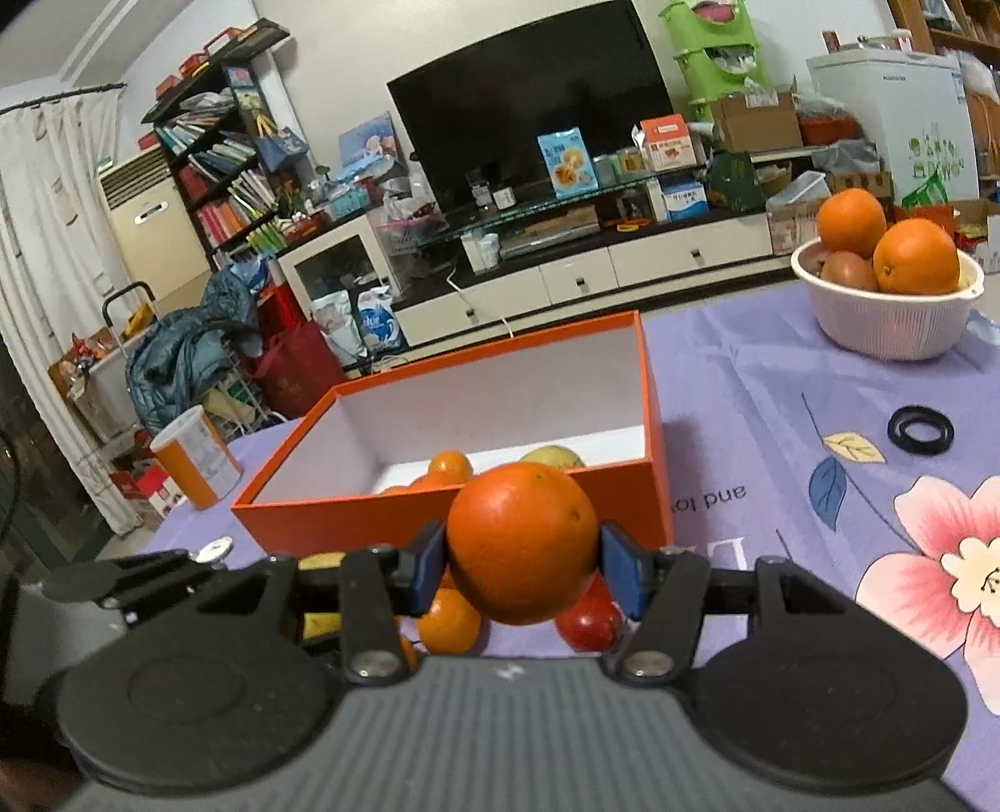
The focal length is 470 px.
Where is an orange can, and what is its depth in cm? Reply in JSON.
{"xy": [197, 460], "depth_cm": 53.2}
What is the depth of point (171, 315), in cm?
136.3
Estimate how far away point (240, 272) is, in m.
1.789
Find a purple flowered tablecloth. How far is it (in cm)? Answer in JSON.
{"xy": [782, 388], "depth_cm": 35.2}
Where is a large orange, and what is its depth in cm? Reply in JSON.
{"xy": [522, 542], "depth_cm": 12.2}
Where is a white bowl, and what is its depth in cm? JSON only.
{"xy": [894, 325], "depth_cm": 28.4}
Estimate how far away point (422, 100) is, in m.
1.513
